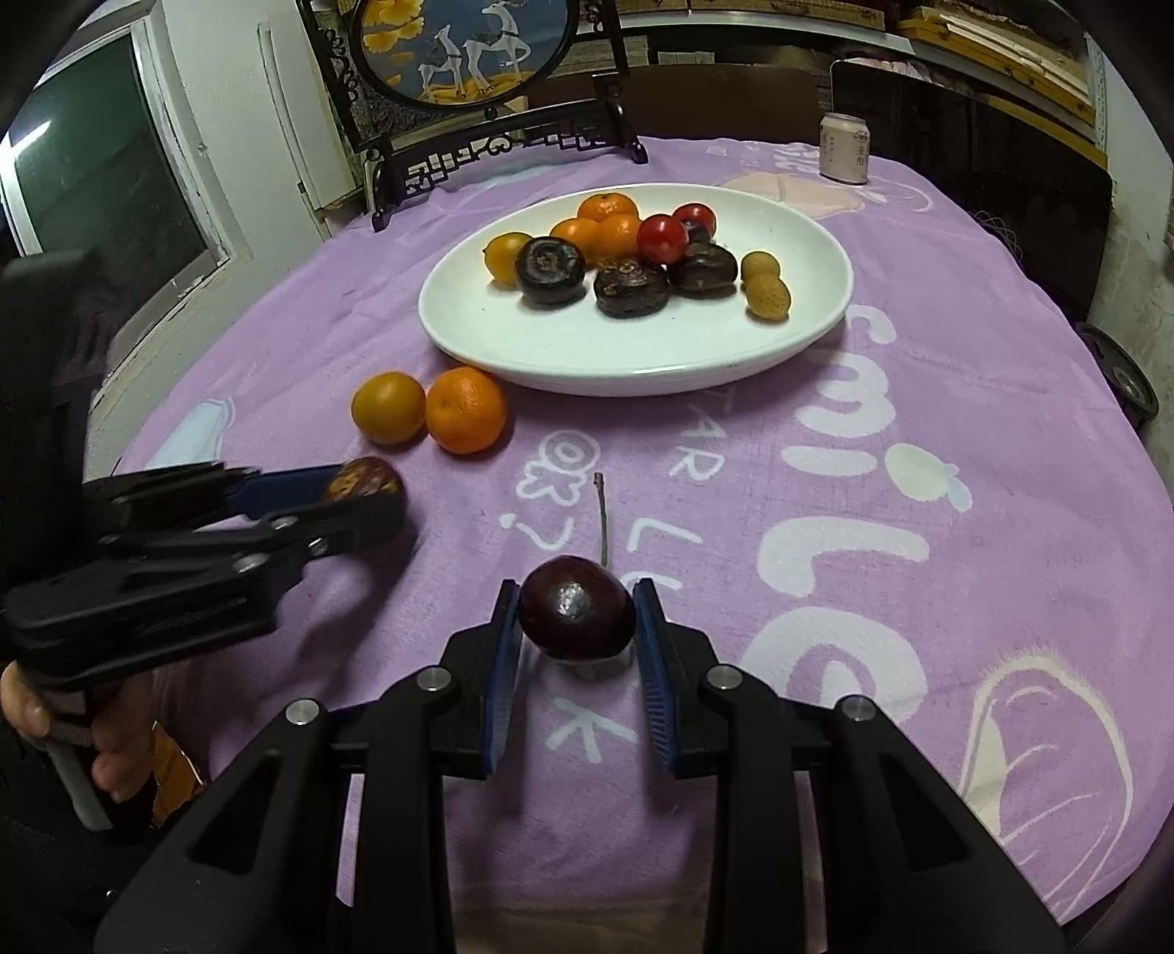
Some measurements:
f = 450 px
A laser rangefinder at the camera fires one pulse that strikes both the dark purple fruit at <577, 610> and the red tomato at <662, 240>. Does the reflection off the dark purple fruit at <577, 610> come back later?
no
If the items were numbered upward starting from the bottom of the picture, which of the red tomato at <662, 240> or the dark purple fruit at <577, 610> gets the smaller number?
the dark purple fruit
